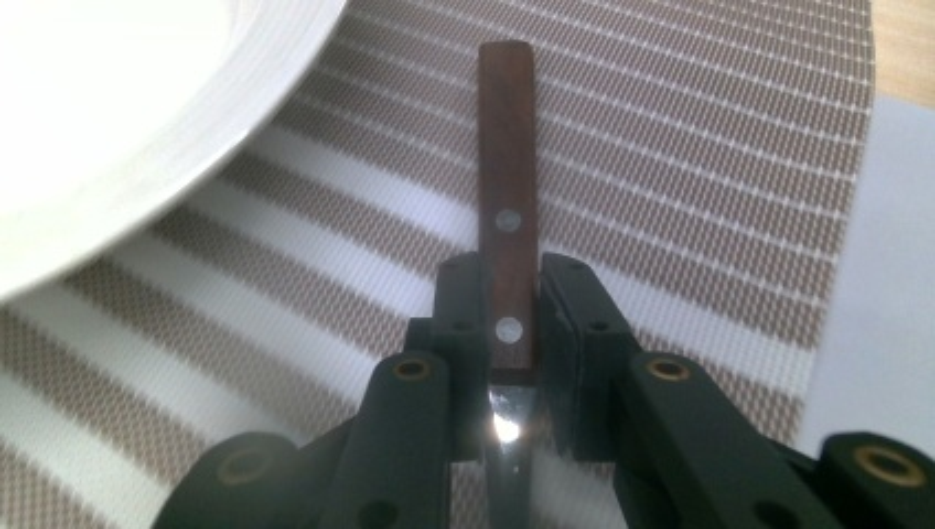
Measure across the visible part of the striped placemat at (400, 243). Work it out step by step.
True size ≈ 21.1 cm
Edge pixels: (30, 293), (853, 182)
Apparent size = √((853 − 30)² + (293 − 182)²) = 830 px
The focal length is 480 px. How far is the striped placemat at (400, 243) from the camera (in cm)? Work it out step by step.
Distance from the camera = focal length × true size ÷ apparent size = 480 × 21.1 ÷ 830 = 12.2 cm
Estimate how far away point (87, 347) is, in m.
0.115
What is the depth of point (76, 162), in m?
0.130
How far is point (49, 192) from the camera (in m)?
0.123
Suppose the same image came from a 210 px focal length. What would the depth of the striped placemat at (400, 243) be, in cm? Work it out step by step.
Distance from the camera = focal length × true size ÷ apparent size = 210 × 21.1 ÷ 830 = 5.3 cm
